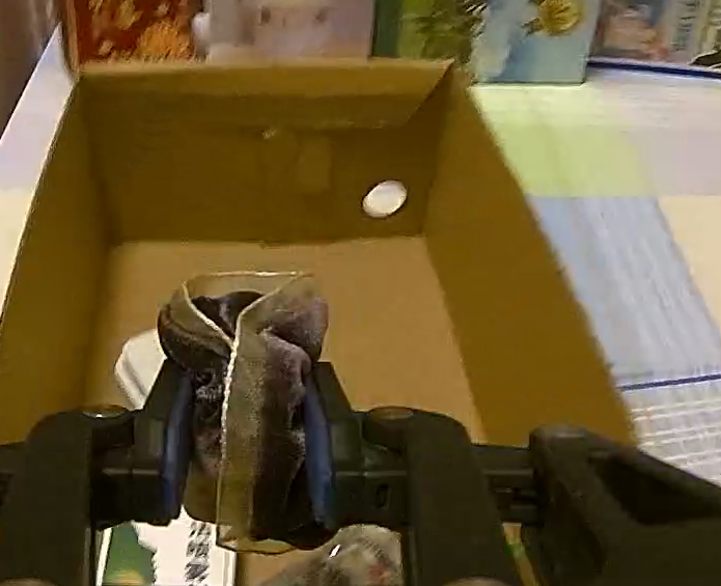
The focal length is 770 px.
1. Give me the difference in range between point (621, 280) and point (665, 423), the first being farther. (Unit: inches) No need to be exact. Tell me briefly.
Around 3 inches, I think.
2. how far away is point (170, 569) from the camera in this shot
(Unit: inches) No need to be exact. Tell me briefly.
It's about 11 inches away.
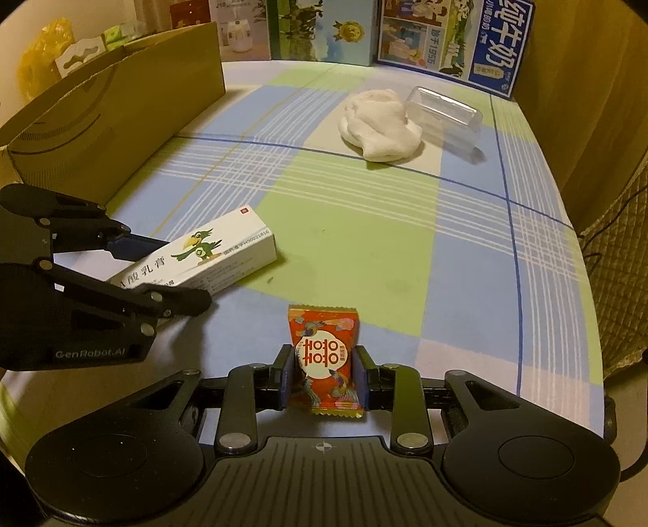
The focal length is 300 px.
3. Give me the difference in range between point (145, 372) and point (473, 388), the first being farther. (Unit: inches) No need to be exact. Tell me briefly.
Around 3 inches, I think.
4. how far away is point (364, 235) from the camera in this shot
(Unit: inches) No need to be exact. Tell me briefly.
It's about 9 inches away.
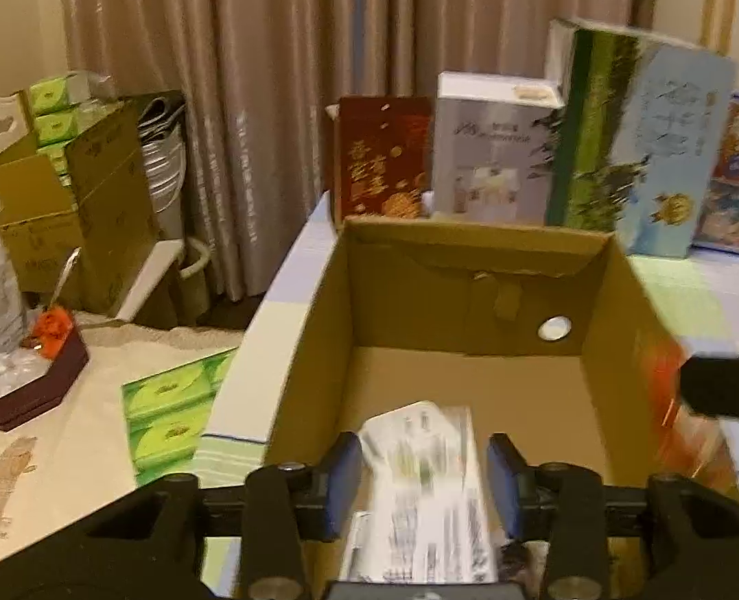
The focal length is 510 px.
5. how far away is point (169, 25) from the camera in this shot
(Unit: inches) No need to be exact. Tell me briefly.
It's about 51 inches away.
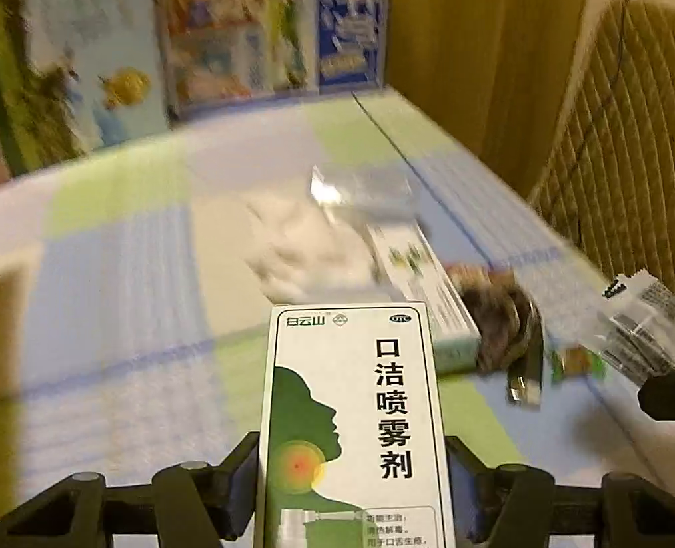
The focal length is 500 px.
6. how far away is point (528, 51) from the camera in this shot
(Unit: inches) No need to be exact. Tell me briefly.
It's about 32 inches away.
